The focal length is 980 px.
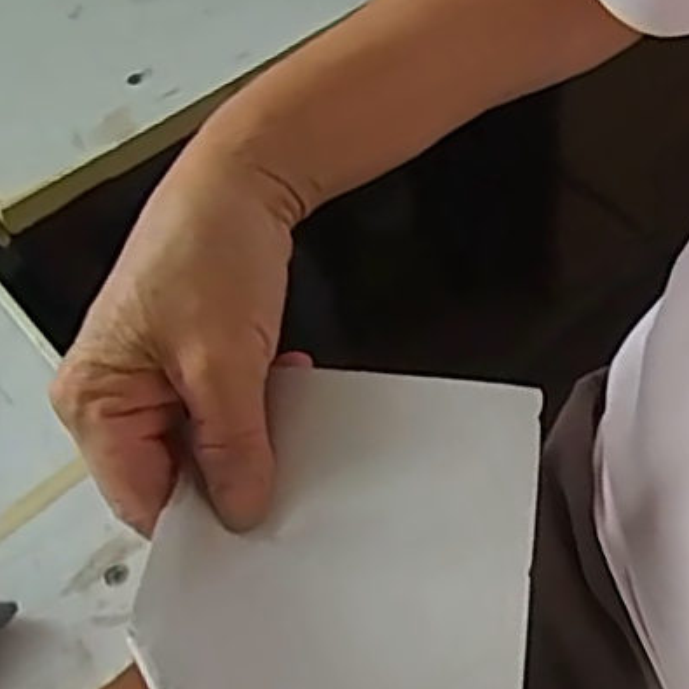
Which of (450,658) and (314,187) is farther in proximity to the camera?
(314,187)

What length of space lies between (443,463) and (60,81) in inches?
12.29

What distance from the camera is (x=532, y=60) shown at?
1.140 feet

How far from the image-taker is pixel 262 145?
303 mm

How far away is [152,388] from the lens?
29.9 cm

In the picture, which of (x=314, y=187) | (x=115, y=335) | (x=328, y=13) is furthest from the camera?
(x=328, y=13)

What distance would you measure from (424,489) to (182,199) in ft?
0.37

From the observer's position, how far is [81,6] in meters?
0.55

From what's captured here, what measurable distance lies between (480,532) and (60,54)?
353mm

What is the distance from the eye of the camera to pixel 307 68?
0.32m

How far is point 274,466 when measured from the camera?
1.028 feet

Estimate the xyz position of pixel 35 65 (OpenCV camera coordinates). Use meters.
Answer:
(-0.155, -0.143, 0.516)

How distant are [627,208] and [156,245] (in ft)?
2.29

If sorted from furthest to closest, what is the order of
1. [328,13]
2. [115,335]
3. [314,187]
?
[328,13], [314,187], [115,335]

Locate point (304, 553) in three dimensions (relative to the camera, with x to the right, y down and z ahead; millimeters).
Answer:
(-10, 61, 303)

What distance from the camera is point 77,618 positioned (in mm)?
364

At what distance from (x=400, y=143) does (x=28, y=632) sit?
207mm

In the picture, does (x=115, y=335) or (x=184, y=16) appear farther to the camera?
(x=184, y=16)

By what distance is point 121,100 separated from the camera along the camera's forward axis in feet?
1.64

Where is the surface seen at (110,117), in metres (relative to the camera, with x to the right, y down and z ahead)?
(-0.111, -0.111, 0.488)

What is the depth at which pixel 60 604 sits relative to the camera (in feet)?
1.20
